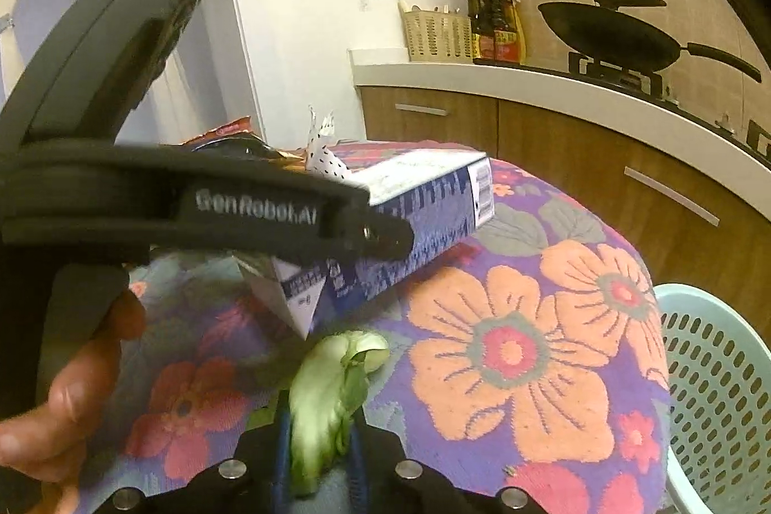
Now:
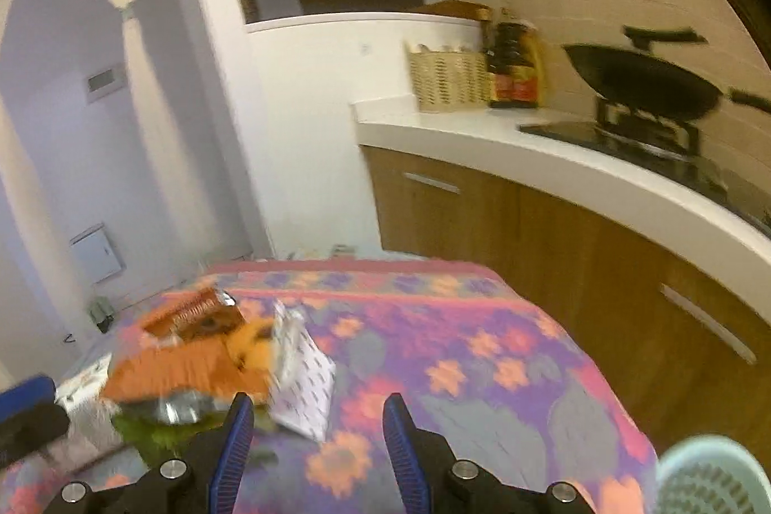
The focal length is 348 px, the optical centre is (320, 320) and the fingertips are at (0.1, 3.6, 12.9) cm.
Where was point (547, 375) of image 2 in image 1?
[532, 193]
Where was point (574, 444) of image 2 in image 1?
[565, 225]
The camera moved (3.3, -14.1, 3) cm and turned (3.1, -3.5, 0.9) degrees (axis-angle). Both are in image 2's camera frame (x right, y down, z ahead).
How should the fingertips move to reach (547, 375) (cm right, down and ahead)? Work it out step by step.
Match in image 1: (532, 193)
Lens distortion: too large to triangulate
Estimated depth: about 21.2 cm
Right of the camera: about 16.5 cm
Down from the camera: about 4.0 cm
From the fingertips = (right, down, depth) - fingertips = (16.5, 4.0, 21.2) - (0.1, 3.6, 12.9) = (16.4, 0.4, 8.3) cm
Is that point where the fingertips would close? no
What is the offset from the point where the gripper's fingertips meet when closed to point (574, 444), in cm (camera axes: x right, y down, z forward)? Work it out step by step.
Match in image 1: (565, 225)
Lens distortion: too large to triangulate
Estimated depth: about 16.6 cm
Right of the camera: about 16.1 cm
Down from the camera: about 7.8 cm
From the fingertips = (right, down, depth) - fingertips = (16.1, 7.8, 16.6) - (0.1, 3.6, 12.9) = (16.0, 4.2, 3.7) cm
Is that point where the fingertips would close? no
